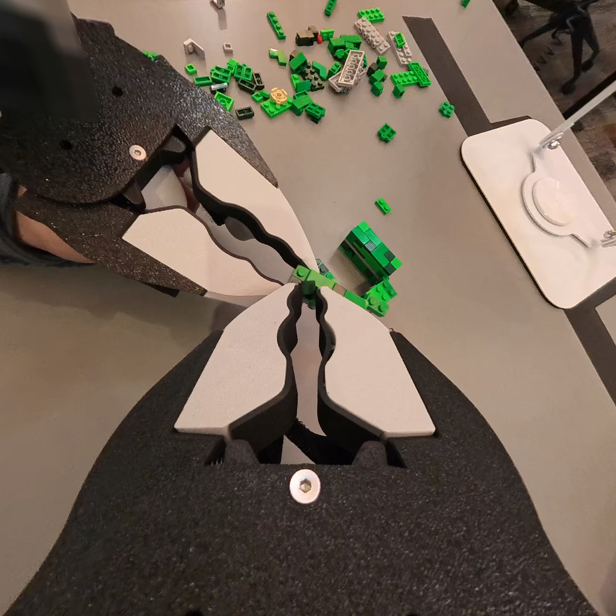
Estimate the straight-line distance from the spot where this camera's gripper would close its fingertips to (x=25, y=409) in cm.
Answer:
19.2

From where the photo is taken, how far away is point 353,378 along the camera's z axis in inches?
3.01

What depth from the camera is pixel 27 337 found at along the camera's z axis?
0.558 feet

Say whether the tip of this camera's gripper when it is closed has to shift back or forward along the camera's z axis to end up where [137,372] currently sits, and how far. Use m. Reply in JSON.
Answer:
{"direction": "forward", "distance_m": 0.037}

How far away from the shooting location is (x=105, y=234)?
10.6 cm

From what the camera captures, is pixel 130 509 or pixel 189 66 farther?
pixel 189 66

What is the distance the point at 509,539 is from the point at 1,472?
0.25 meters

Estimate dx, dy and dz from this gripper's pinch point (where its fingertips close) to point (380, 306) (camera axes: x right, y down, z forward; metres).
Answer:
(0.056, 0.008, 0.058)

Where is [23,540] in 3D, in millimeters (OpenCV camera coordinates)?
(-163, 134, 149)

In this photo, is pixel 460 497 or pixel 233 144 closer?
pixel 460 497

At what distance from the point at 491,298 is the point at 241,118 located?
30.4cm

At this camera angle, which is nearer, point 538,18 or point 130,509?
point 130,509

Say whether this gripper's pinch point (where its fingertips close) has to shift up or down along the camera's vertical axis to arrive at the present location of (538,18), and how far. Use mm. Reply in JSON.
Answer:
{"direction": "up", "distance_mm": 1913}

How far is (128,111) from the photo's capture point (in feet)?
0.35

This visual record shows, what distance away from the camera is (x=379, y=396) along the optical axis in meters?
0.07

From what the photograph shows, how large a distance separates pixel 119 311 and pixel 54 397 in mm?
65

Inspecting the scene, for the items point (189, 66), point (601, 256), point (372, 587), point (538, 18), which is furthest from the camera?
point (538, 18)

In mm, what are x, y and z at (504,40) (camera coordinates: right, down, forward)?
(285, -389, 376)

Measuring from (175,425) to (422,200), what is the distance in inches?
11.73

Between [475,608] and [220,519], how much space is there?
40mm

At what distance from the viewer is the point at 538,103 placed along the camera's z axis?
36.1 centimetres

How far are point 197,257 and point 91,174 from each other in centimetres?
4.8

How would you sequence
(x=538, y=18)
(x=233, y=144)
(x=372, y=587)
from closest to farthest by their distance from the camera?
(x=372, y=587) → (x=233, y=144) → (x=538, y=18)

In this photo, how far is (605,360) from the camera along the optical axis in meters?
0.28

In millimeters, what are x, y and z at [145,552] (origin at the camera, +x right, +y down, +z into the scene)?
(-26, 39, 41)

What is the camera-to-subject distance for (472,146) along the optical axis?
12.01 inches

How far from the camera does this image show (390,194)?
26.6cm
